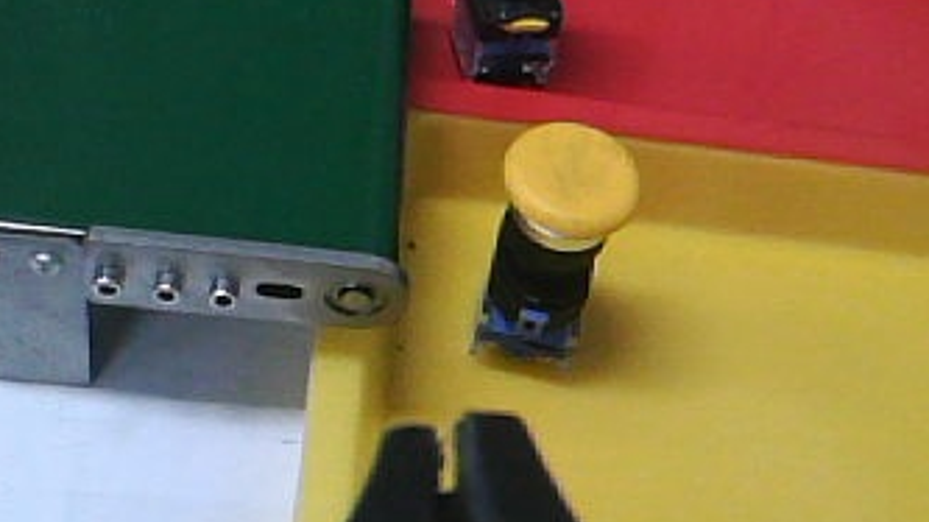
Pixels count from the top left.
1. What does the yellow button at (567,174) measure across in mm? Tell me briefly.
Probably around 35 mm.
